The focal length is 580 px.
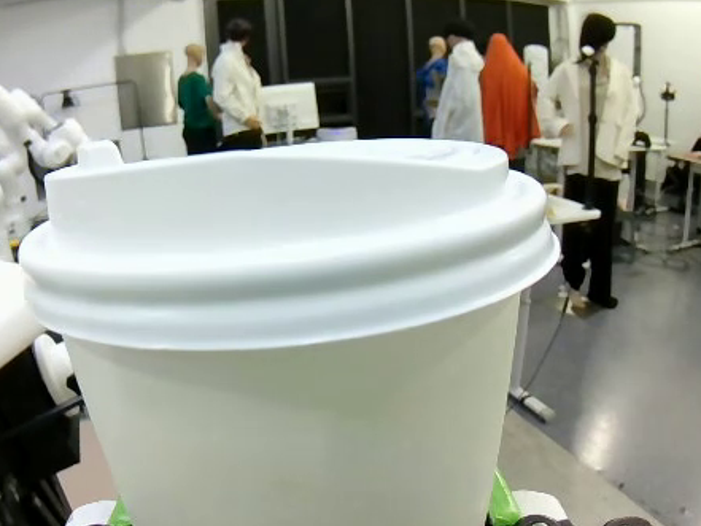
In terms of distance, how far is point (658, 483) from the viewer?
5.972ft

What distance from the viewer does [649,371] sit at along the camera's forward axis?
102.63 inches

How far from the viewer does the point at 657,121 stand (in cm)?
616.5

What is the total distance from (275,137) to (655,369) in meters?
3.674

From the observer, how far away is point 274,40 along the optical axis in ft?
19.930

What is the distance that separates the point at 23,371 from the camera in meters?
0.206

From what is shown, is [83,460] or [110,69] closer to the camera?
[83,460]

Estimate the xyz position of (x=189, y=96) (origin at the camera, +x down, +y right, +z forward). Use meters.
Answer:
(-1.326, -1.235, 4.309)

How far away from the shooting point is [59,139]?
1920 millimetres

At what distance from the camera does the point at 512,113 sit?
434.0 cm

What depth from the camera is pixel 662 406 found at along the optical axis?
2.297 m

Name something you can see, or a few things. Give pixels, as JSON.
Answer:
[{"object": "tall white cup", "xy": [290, 433]}]

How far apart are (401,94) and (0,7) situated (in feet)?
15.240

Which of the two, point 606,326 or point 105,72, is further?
point 105,72

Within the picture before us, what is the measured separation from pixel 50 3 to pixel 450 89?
434.3 cm

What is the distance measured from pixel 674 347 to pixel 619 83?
56.68 inches

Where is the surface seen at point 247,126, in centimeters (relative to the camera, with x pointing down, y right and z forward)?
(-99.6, -73.2, 407.6)

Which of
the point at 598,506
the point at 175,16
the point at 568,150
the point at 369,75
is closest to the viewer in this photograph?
the point at 598,506
